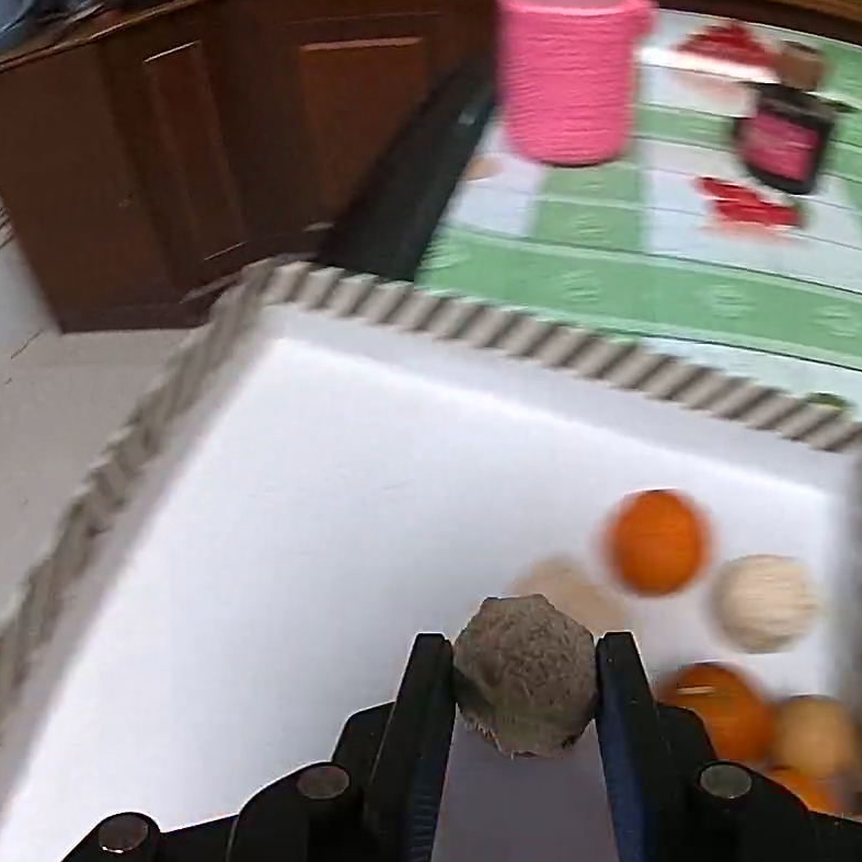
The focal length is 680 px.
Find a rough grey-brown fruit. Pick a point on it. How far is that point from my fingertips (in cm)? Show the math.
Where the fingertips would meet: pixel (521, 654), depth ≈ 13.1 cm
Rough grey-brown fruit: pixel (524, 675), depth ≈ 10.9 cm
Forward = object depth − fingertip depth = 10.9 − 13.1 = -2.2 cm
Right of the fingertips ≈ 0.1 cm
Down from the fingertips ≈ -0.2 cm
Total distance = √(forward² + right² + down²) = √((-2.2)² + 0.1² + (-0.2)²) = 2.2 cm
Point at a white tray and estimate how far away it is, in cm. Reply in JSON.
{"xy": [334, 461], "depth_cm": 21.7}
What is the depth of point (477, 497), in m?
0.215
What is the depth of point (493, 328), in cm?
21.9
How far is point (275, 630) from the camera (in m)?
0.181
